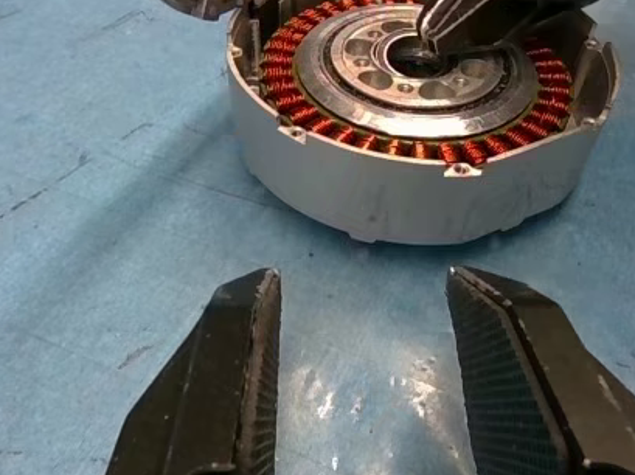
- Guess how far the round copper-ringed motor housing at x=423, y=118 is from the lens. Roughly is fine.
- 5 in
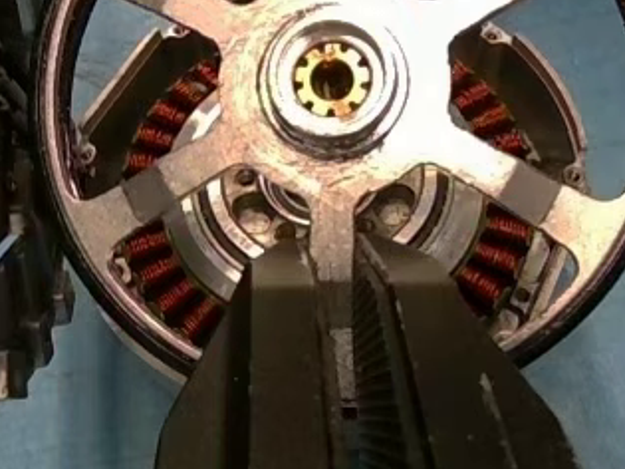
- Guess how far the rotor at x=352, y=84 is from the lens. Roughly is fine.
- 4 in
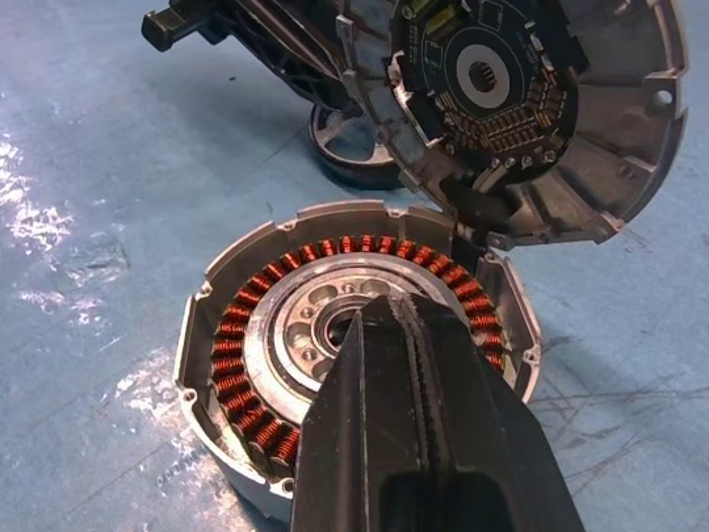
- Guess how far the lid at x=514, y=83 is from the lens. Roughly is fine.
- 5 in
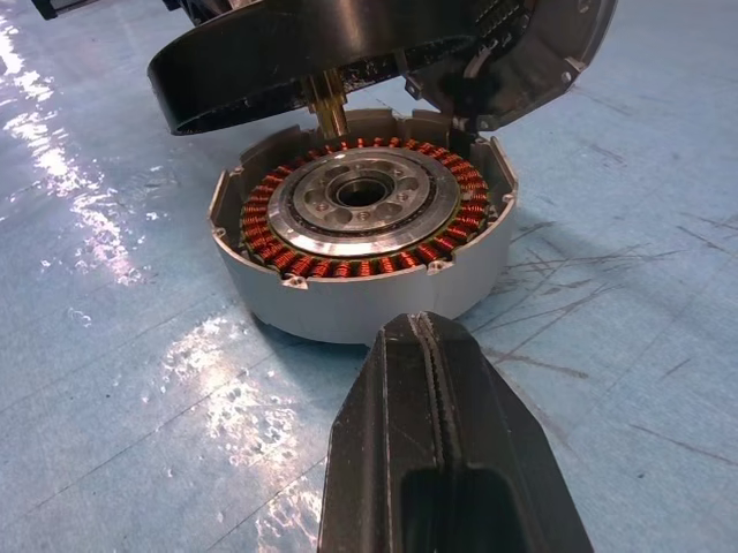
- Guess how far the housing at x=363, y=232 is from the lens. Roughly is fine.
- 5 in
